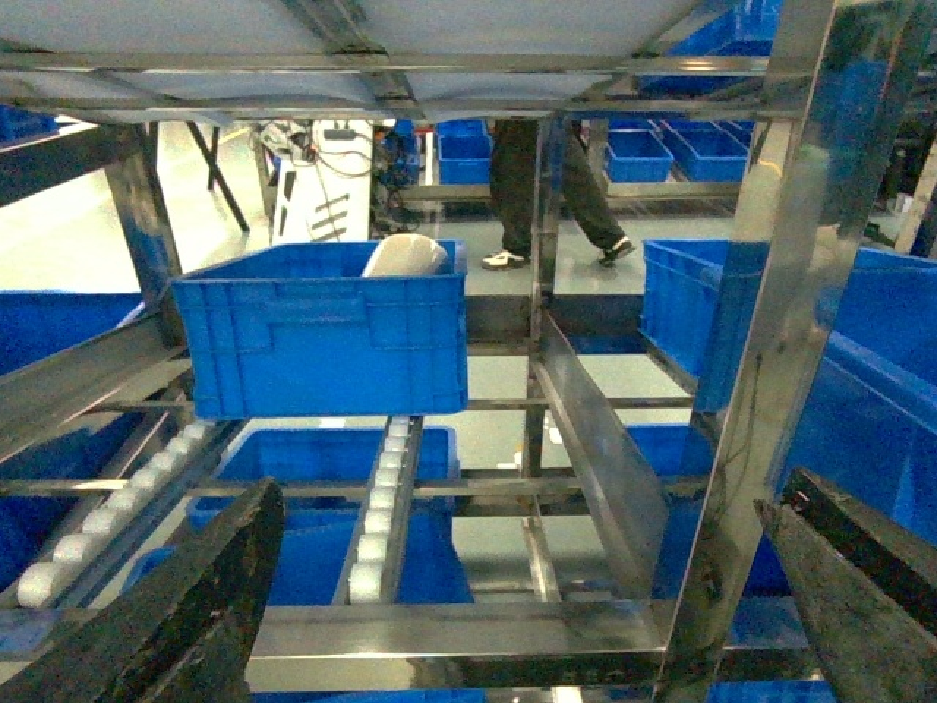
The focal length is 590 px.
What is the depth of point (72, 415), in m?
0.771
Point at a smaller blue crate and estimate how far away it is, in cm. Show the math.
Location: (322, 343)
Opposite edges: (187, 332), (466, 327)
Span in the image = √((466 - 187)² + (332 - 327)²) = 279 px
Physical span ≈ 30.8 cm
Distance = focal length × physical span / span in the image = 590 × 30.8 / 279 = 65.1 cm
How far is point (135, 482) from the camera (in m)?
0.569
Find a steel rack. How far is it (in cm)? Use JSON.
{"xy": [762, 292], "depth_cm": 25.6}
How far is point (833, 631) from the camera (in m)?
0.087
